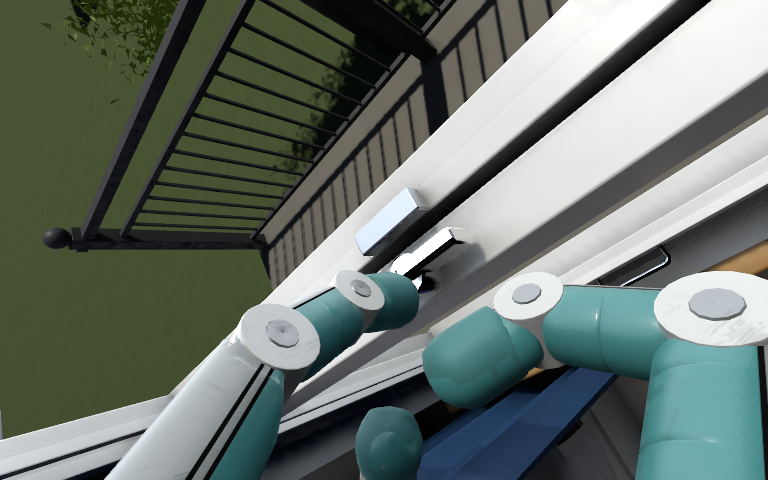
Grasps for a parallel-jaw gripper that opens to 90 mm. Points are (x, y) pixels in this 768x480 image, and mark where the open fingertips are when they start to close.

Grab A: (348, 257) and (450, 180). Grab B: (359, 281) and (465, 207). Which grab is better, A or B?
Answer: A

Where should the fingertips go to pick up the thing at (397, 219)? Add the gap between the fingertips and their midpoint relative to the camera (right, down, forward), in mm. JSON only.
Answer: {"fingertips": [[381, 199], [408, 247]], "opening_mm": 34, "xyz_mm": [6, -10, 237]}

